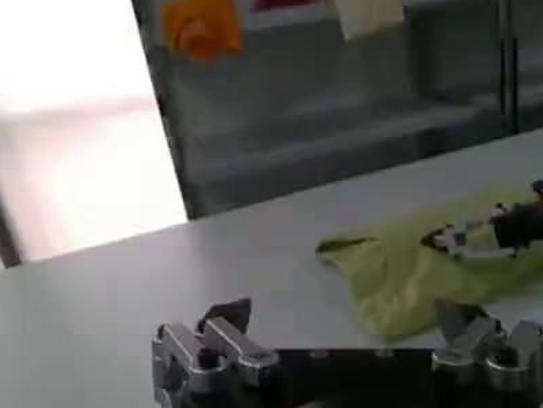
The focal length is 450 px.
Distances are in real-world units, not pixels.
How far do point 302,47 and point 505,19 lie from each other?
2.125 feet

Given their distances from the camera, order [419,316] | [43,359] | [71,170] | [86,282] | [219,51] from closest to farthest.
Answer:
[419,316] → [43,359] → [86,282] → [219,51] → [71,170]

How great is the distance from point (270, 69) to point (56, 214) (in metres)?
0.964

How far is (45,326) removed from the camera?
1.635 feet

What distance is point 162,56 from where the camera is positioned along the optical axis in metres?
1.453

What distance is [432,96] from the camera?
159.9 cm

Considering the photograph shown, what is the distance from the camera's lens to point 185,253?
59.5 cm

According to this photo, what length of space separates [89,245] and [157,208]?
0.297 metres

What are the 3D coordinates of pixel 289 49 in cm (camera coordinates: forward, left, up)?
(153.2, -6.4, 52.5)

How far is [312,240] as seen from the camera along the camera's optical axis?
22.02 inches

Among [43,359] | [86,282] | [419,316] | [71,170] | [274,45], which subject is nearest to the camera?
[419,316]

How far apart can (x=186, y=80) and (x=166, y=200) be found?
51.8cm

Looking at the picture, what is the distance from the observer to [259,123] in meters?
1.592

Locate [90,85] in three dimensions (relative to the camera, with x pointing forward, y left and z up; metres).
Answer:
(1.641, 0.628, 0.416)

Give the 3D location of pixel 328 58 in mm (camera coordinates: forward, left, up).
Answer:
(1569, -205, 513)

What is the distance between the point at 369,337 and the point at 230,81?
128.7 cm

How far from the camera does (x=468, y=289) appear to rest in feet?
1.270

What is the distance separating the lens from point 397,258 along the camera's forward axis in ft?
1.483

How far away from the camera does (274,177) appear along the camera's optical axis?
1.621 m

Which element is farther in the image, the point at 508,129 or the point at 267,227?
the point at 508,129

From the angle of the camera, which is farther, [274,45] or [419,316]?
[274,45]

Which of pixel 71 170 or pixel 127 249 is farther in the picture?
pixel 71 170

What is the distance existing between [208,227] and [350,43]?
1151 millimetres
